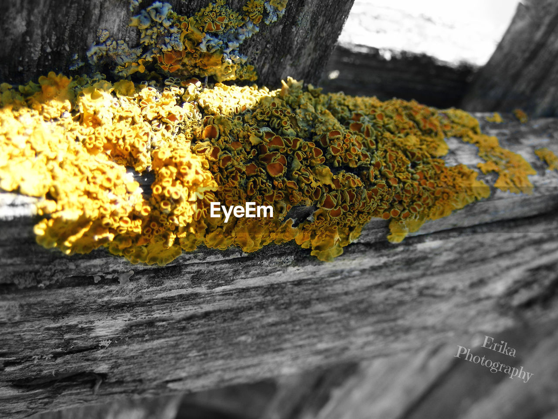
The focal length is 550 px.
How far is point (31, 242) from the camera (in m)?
0.109
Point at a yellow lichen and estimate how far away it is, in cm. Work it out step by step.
Position in the image: (491, 153)
Endpoints: (444, 111), (532, 191)
Size in pixels = √((532 - 444)² + (191 - 111)²) = 119 px
True size ≈ 3.3 cm
Depth = focal length × true size / size in pixels = 550 × 3.3 / 119 = 15.3 cm
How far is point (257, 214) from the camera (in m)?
0.120
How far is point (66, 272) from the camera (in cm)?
11.5
